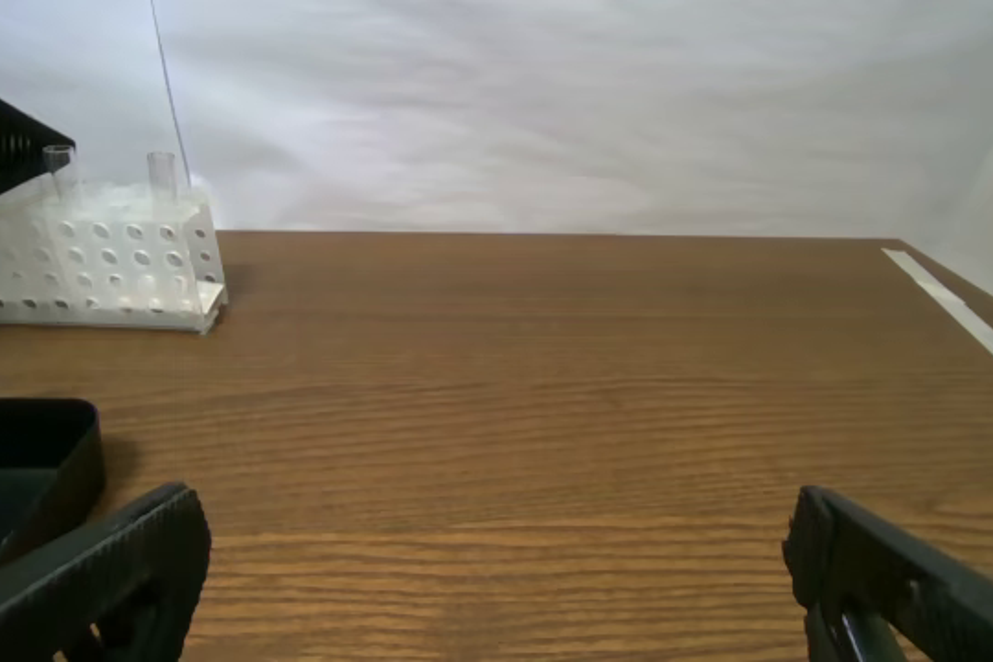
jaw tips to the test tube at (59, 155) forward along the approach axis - 0.318 m.
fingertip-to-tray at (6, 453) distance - 0.347 m.
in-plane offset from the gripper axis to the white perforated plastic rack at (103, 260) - Left by 0.277 m / down by 0.076 m.
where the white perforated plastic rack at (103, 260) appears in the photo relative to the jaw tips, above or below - Above.
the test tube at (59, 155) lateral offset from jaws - Left by 0.289 m.
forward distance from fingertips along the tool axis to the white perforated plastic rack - 0.312 m.
